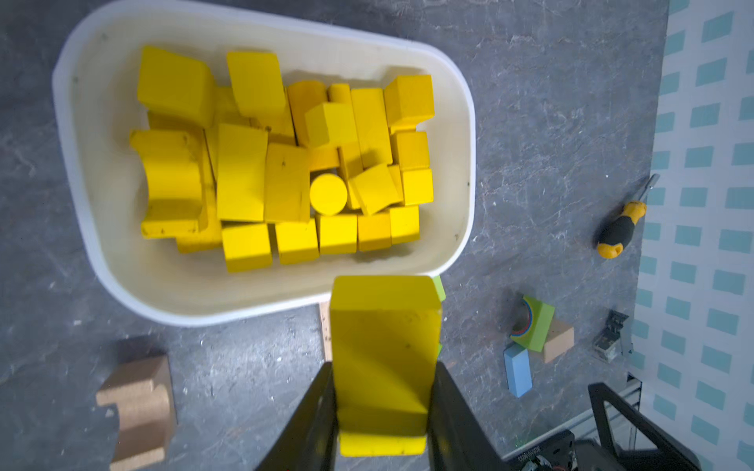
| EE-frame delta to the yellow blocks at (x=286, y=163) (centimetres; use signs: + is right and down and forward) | -6.7, -4.2, 12.6 |
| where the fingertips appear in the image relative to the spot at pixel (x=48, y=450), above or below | above |
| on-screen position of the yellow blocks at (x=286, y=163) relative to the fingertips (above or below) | above |
